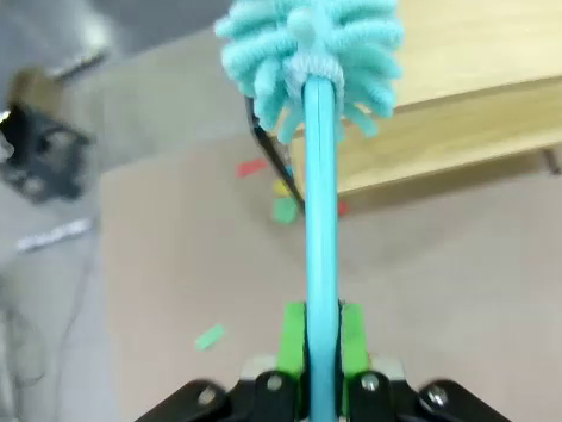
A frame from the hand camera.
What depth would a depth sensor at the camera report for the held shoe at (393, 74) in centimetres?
Can't see any held shoe.
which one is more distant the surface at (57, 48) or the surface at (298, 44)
The surface at (57, 48).
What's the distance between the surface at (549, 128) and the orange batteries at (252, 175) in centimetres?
Not in this picture.
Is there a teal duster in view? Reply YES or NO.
YES.
